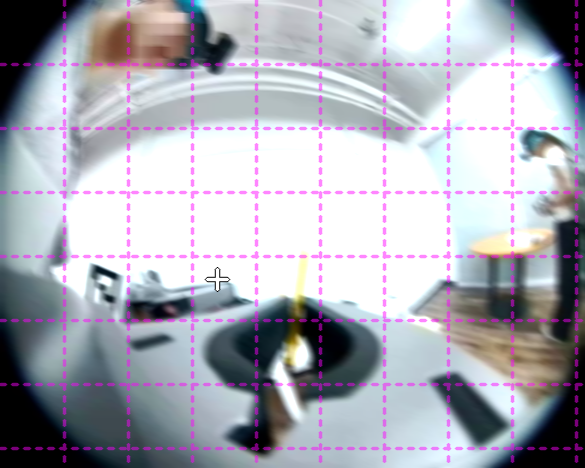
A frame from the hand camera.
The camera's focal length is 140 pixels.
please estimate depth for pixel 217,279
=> Depth: 0.93 m.
